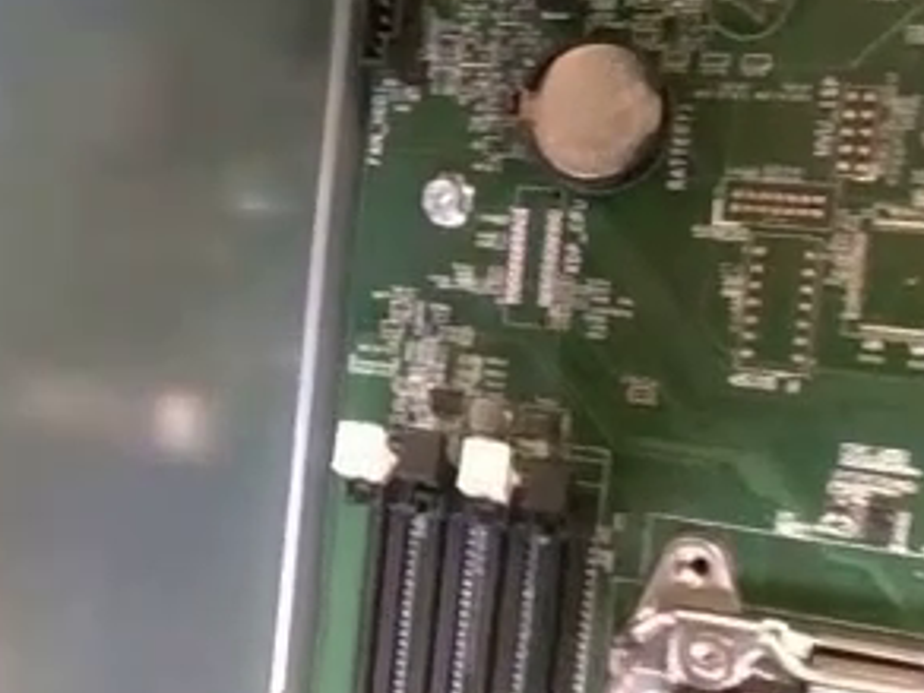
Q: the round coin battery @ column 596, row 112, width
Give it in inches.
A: 0.8 in.
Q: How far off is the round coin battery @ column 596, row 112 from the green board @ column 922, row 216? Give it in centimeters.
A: 4.9 cm.
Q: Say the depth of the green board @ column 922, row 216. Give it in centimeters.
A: 17.5 cm.
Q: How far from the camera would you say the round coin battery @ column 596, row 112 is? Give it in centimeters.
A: 18.4 cm.
